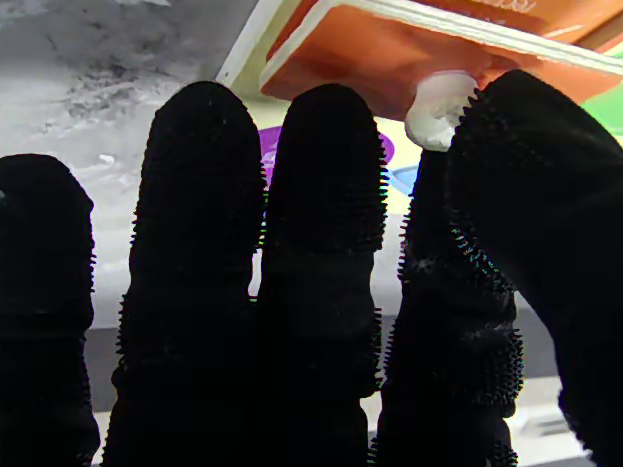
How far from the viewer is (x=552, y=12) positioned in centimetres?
9.2

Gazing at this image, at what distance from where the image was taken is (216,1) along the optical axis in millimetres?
83

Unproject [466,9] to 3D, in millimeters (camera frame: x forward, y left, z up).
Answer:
(89, -25, 36)

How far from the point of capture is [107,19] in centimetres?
8.3

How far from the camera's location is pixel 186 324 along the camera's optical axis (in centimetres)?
8.8

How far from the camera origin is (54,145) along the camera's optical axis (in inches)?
4.84

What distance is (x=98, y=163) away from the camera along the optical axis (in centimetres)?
13.5

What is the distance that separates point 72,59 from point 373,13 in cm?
5.2

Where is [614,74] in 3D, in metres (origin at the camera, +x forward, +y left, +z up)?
(0.107, -0.058, 0.030)

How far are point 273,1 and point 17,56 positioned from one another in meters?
0.045

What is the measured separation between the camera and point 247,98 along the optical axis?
0.353 ft

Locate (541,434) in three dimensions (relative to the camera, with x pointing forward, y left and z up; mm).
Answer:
(687, -279, -245)

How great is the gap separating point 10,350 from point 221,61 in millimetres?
65

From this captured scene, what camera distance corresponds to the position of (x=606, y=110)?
13.3 cm

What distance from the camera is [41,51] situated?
8.9cm
